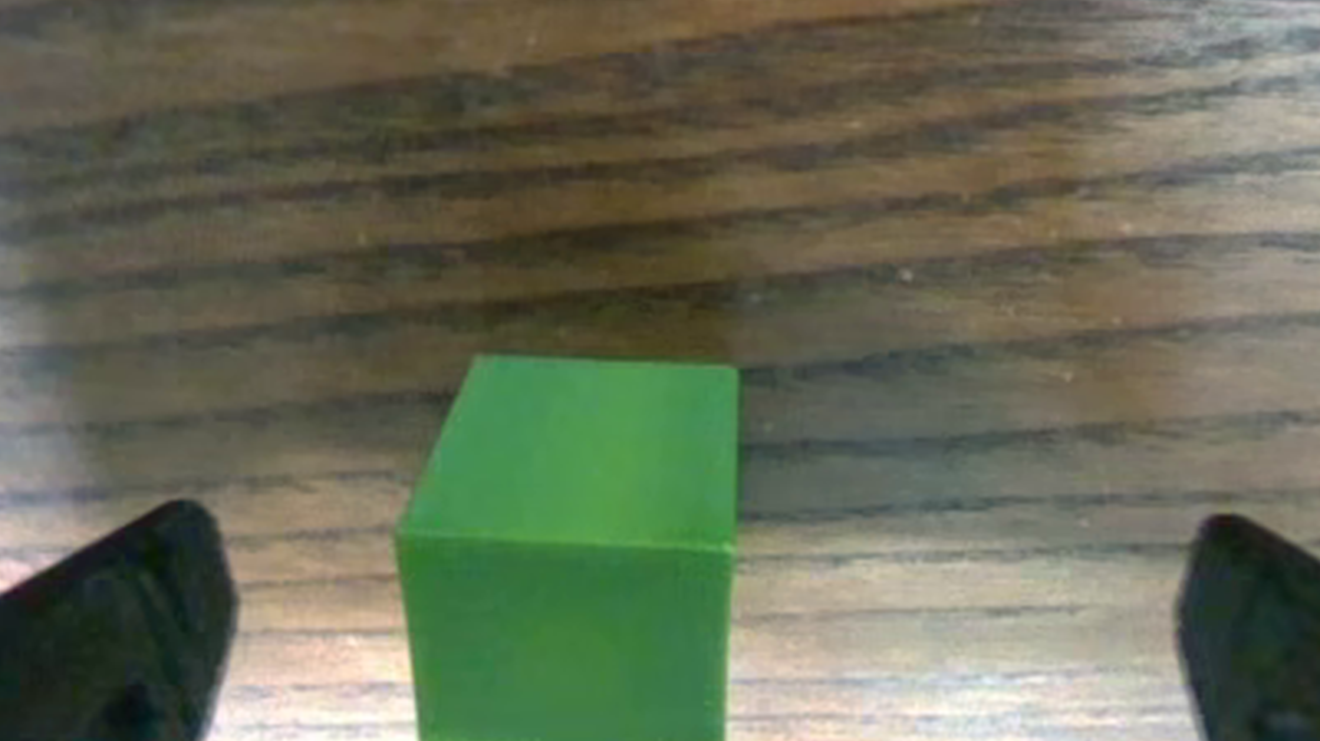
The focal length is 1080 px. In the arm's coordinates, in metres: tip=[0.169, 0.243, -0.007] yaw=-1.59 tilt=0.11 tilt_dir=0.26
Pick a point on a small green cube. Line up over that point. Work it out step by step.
Small green cube: pixel (577, 571)
Going straight down, the gripper lands at: (703, 565)
Gap right in the picture: about -0.009 m
Gap up in the picture: about 0.011 m
Picture right, in the arm's axes = (cos(yaw), sin(yaw)) = (cos(-1.59), sin(-1.59)) = (-0.019, -1.000)
Picture up, in the arm's axes = (-sin(yaw), cos(yaw)) = (1.000, -0.019)
Move = gap right * picture right + gap up * picture up = -0.009 * (-0.019, -1.000) + 0.011 * (1.000, -0.019) = (0.011, 0.009) m
Target = tip + move = (0.169, 0.243) + (0.011, 0.009) = (0.180, 0.252) m
Distance to move = sqrt(0.011^2 + 0.009^2) = 0.014 m
Already lined up (within 0.02 m)? 0.014 < 0.02, so yes
